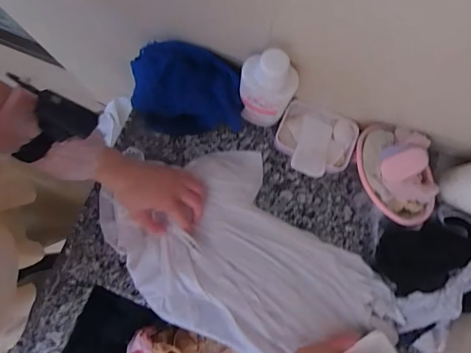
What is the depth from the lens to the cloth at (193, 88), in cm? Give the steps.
Edges: (130, 99), (241, 99)
Actual span parallel to the image plane ≈ 18.2 cm
Span in the image = 241 - 130 = 111 px
Focal length ≈ 370 px
Depth = focal length * actual span / span in the image = 370 * 18.2 / 111 = 60.7 cm
